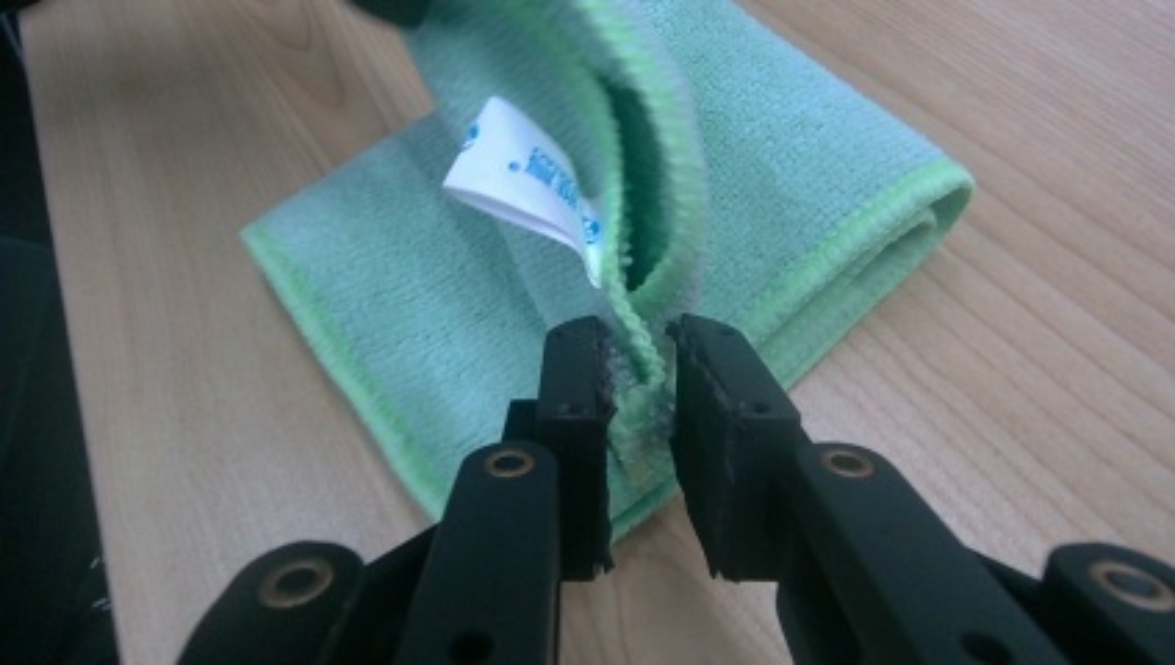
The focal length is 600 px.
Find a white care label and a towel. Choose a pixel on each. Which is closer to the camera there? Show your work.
White care label: pixel (511, 173), depth ≈ 8.3 cm
Towel: pixel (777, 200), depth ≈ 12.2 cm
Comparison: 8.3 < 12.2
Closer to the camera: white care label
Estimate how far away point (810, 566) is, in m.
0.065
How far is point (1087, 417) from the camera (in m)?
0.119
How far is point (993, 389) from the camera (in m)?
0.125
